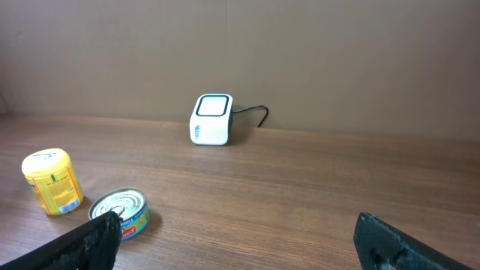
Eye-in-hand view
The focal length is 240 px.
**Question:** A puck slides from the tin can at column 124, row 202 horizontally toward the left border of the image. Will it go over the image's central vertical line?
**Answer:** no

**Question:** Seen from the reverse side of a transparent slide of this photo, which side of the yellow can at column 47, row 166 is the tin can at column 124, row 202 on: left or right?
**Answer:** left

